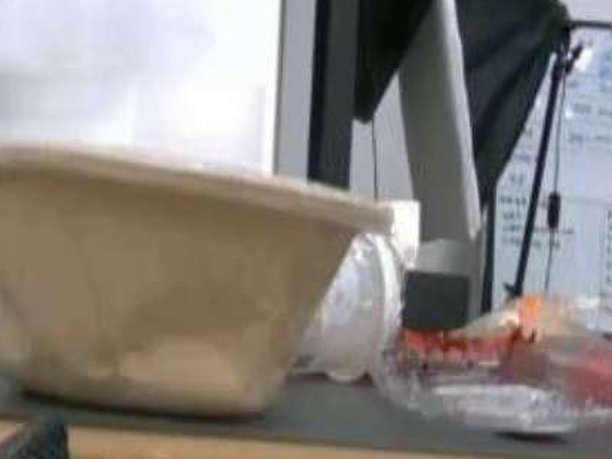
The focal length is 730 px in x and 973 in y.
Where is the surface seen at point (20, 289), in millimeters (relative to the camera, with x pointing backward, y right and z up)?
(-260, -104, -17)

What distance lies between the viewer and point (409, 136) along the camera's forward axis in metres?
1.670

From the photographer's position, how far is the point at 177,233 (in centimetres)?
23.3

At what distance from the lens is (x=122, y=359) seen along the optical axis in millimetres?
248

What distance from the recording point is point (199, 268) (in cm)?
23.6

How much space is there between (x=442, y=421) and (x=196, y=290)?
3.94 inches

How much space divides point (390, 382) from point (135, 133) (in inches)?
21.39

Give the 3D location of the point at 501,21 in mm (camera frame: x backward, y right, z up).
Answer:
(-1450, 381, 297)

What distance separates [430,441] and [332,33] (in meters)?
0.806

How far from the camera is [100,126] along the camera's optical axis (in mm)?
852

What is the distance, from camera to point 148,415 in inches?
10.01

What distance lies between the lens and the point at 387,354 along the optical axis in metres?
0.438

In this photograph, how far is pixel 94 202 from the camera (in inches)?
9.24

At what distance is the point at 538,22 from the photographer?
149.9 centimetres

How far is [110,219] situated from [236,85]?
63.6cm

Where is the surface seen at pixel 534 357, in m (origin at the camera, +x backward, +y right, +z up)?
(-0.419, 0.134, -0.058)
